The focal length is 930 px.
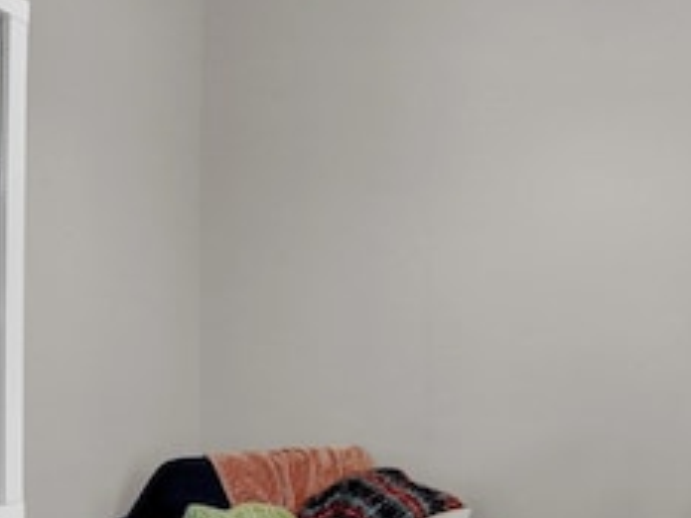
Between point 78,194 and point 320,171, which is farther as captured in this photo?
point 320,171

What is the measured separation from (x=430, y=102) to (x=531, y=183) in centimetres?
47

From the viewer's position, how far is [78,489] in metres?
2.87

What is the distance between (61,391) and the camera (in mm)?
2818

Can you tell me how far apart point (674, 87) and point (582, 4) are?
44 centimetres

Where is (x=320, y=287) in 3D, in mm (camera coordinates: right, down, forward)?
(-76, 112, 3473)

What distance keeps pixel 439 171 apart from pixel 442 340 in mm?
606

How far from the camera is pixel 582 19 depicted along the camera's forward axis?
3275 millimetres

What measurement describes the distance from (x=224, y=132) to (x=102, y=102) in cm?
64

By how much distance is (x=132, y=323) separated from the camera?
10.4 ft

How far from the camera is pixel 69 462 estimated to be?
283 cm

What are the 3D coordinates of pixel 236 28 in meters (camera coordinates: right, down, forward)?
(-0.37, -0.83, 3.68)

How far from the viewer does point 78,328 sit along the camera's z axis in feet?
9.57

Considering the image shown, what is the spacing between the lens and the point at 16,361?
196cm

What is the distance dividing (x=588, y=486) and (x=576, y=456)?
11cm

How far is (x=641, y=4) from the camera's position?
322 centimetres

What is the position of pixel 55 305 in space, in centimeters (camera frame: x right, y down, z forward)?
(-80, 14, 282)

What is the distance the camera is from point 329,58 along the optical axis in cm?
355

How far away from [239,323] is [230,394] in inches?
10.5
